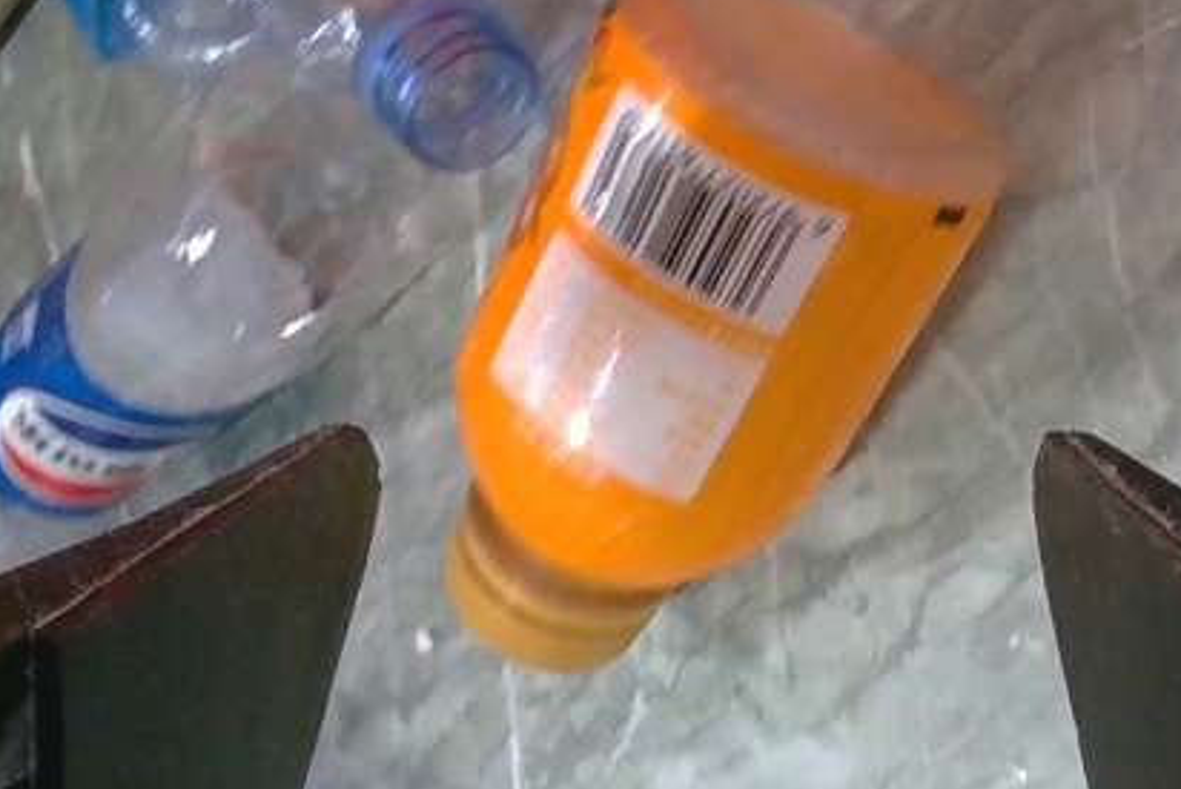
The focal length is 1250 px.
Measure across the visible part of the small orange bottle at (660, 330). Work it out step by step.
True size: about 5.8 cm
Edge pixels: (510, 241), (848, 441)
Apparent size = sqrt((848 - 510)^2 + (441 - 241)^2) = 393 px
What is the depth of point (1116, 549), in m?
0.116
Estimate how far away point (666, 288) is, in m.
0.165
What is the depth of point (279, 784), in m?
0.122
